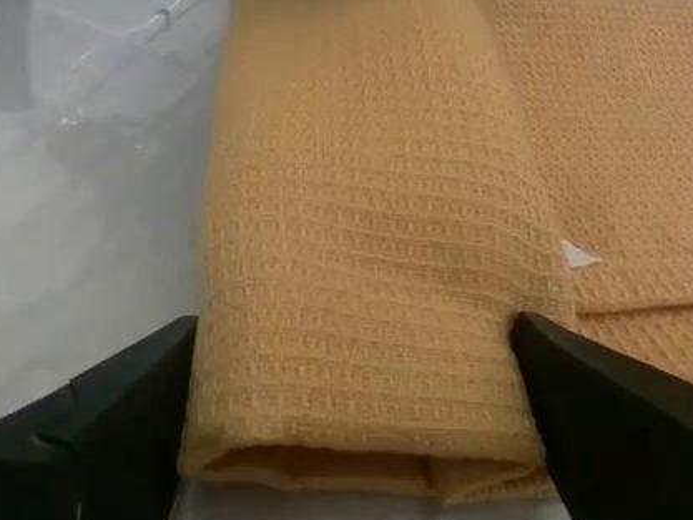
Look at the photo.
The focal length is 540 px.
### Camera distance of the spot at x=414, y=176?
(1) 114 mm
(2) 74 mm
(1) 114 mm

### Estimate how far from the lens the spot at x=263, y=243 is.
(1) 59 mm
(2) 100 mm
(2) 100 mm

### The spot at x=243, y=211 — depth?
(1) 148 mm
(2) 305 mm
(3) 213 mm
(4) 103 mm
(4) 103 mm

